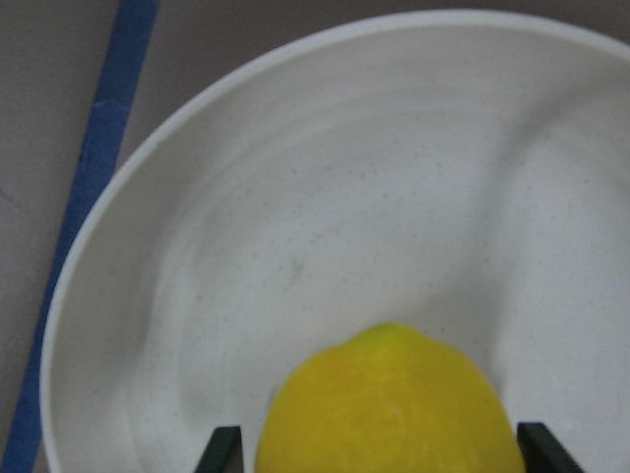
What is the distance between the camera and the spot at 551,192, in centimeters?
13.9 cm
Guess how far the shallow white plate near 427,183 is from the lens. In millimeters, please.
142 mm
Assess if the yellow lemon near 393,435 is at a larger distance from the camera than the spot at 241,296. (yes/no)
No
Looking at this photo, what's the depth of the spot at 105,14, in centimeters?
14.3 cm
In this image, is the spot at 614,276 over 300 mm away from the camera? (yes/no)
No
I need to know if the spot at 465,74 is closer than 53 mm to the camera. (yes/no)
No
